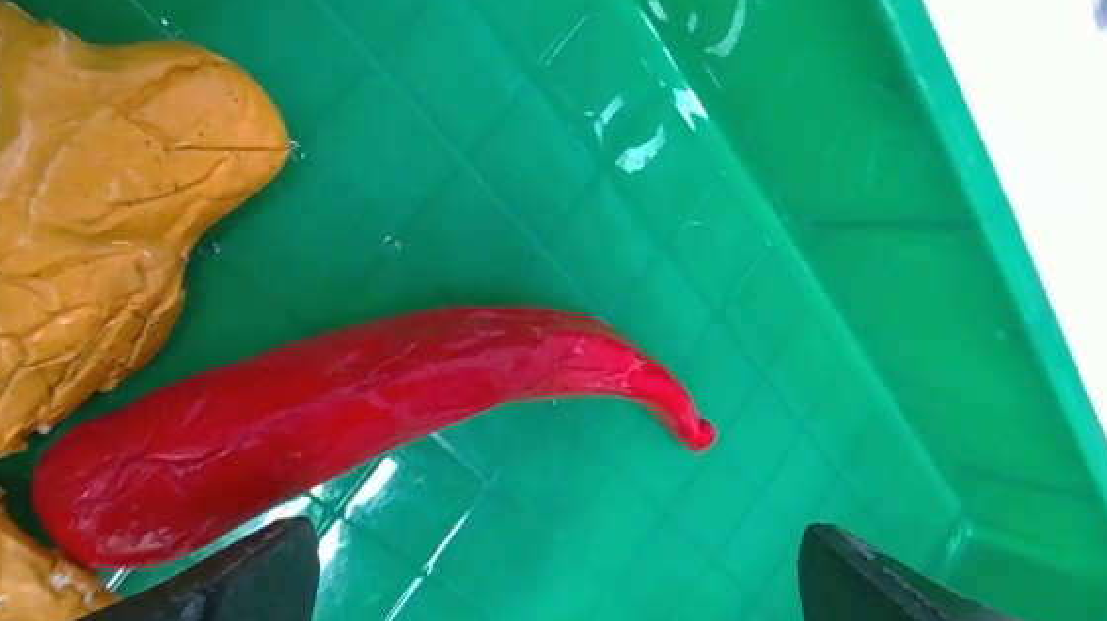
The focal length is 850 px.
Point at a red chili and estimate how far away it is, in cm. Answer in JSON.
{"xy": [350, 427], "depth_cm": 15.6}
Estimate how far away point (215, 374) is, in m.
0.151
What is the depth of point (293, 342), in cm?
16.1
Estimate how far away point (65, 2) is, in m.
0.140
